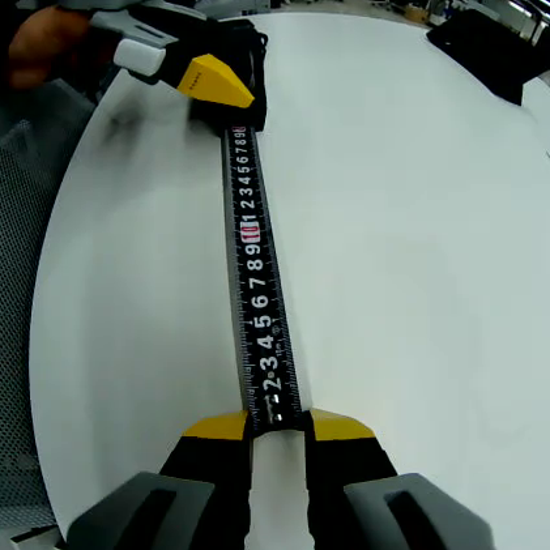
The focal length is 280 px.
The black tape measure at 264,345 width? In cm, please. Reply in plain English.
Side to side, the width of the black tape measure at 264,345 is about 2.4 cm.
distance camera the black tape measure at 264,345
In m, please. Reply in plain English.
The estimated depth of the black tape measure at 264,345 from the camera is 0.124 m.
